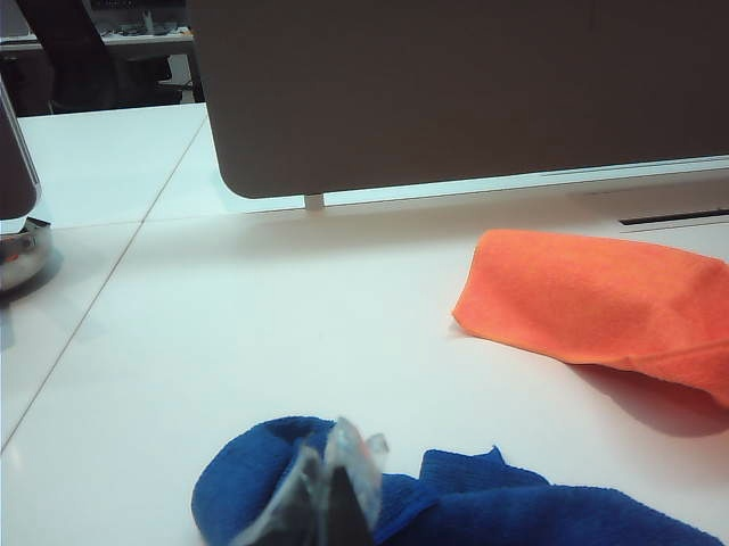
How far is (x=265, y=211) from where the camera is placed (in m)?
0.626

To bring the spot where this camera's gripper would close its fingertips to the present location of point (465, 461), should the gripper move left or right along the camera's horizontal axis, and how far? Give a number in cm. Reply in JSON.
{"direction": "right", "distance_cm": 5.5}

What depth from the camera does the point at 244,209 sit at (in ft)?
2.073

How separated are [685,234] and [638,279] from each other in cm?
24.5

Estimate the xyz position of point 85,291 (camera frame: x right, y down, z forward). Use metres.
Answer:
(-0.261, 0.016, 0.471)

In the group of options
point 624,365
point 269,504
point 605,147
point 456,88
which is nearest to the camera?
point 269,504

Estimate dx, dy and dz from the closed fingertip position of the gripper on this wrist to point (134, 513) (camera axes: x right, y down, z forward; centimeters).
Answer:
(-11.4, 8.6, 17.3)

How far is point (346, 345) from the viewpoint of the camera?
386 mm

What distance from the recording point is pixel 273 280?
47.7cm

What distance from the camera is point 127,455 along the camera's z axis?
0.303 metres

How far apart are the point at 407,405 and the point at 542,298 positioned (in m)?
0.122

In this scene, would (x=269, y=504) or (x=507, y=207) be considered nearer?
(x=269, y=504)

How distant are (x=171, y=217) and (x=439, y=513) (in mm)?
513

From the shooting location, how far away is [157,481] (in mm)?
285

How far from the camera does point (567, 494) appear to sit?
22.4 centimetres

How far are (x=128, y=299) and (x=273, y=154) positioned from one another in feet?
0.739

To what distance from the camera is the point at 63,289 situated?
47.7 cm

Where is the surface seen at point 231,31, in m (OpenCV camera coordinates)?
(-0.141, -0.240, 0.513)

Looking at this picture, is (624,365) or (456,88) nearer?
(624,365)

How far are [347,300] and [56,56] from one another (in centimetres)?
296.2

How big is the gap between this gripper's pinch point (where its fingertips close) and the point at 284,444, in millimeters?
185

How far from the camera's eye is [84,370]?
37.4 centimetres

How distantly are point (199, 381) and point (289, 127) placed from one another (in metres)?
0.316

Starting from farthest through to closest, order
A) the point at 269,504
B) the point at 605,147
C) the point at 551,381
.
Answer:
the point at 605,147 > the point at 551,381 > the point at 269,504

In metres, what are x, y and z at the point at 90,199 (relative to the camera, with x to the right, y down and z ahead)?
(-0.372, -0.098, 0.683)

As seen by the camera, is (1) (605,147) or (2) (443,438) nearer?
(2) (443,438)

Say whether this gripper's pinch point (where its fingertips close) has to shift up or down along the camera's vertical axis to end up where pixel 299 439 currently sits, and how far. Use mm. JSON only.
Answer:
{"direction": "down", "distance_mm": 50}
